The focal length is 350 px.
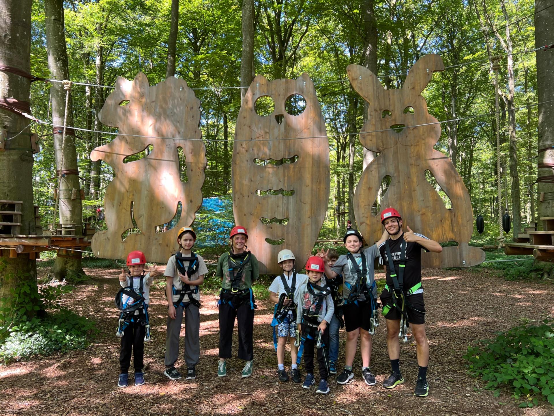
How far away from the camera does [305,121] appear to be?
4.96 m

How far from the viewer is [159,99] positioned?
5246mm

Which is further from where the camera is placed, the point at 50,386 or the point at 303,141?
the point at 303,141

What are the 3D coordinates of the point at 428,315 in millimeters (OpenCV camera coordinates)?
(3117, 2198, 7129)

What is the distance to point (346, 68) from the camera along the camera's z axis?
15.5 feet

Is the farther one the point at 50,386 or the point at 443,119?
the point at 443,119

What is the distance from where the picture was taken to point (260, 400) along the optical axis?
3580mm

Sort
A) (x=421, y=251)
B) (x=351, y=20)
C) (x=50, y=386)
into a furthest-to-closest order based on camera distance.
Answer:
(x=351, y=20), (x=421, y=251), (x=50, y=386)

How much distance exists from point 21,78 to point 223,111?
10.9 meters

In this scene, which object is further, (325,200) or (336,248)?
(336,248)

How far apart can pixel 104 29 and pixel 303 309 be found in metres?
15.8

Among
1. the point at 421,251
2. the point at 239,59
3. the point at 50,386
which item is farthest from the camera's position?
the point at 239,59

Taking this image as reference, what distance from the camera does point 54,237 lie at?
4746 millimetres

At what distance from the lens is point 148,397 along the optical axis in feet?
11.9

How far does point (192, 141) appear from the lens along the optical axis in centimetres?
509

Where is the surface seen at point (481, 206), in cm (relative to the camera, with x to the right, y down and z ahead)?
(1430, -11, 2422)

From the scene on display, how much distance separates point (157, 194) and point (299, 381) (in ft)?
10.5

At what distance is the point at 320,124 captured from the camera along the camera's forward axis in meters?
4.92

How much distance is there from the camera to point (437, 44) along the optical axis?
17.8 meters

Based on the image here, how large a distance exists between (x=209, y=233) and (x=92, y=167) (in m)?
7.48

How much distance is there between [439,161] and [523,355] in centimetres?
251

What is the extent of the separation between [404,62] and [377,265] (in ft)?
46.4

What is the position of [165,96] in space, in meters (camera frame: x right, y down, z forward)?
(-1.68, -1.68, 5.25)
